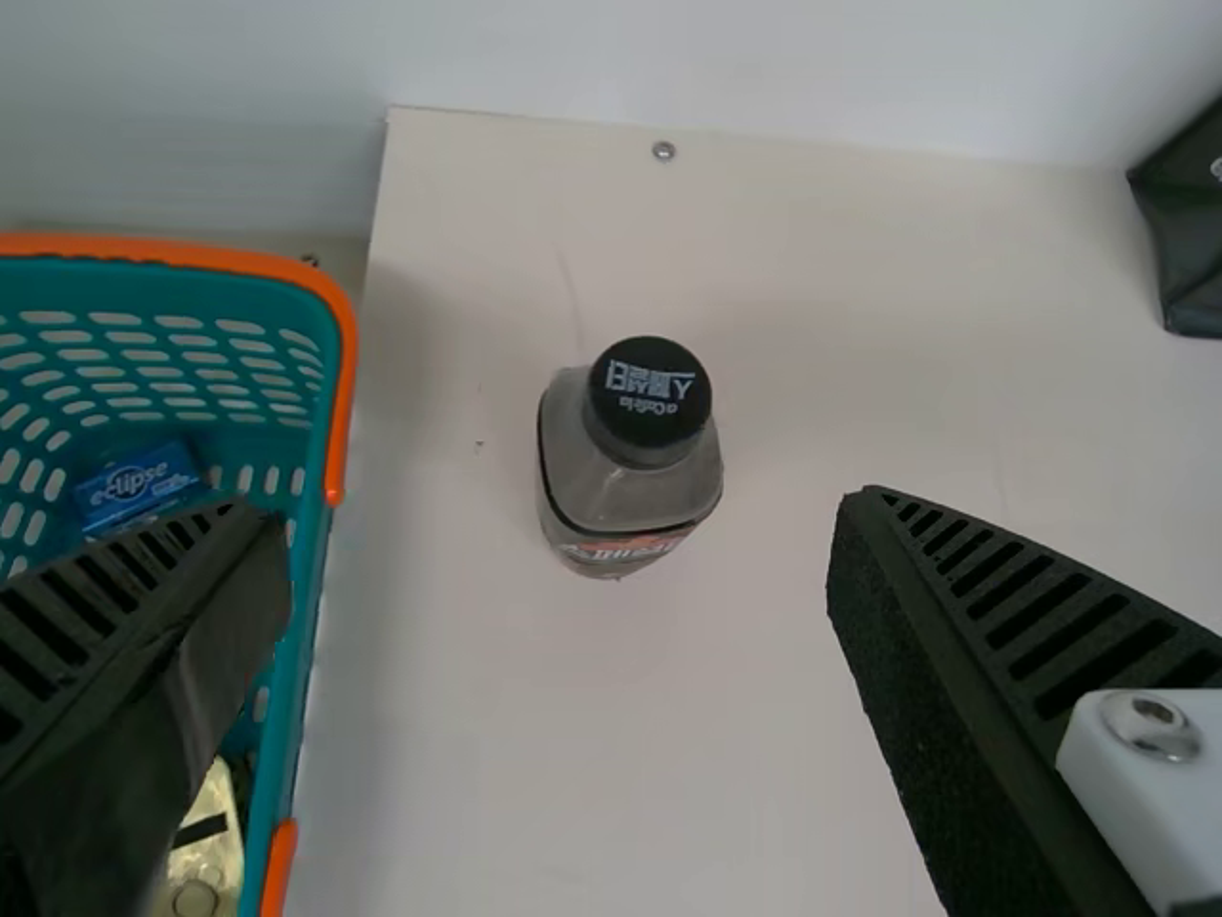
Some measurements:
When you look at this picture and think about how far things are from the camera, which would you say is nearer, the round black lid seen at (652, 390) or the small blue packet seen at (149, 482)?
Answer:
round black lid
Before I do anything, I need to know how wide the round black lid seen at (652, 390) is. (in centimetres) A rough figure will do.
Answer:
4
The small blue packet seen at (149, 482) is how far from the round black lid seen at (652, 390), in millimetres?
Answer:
407
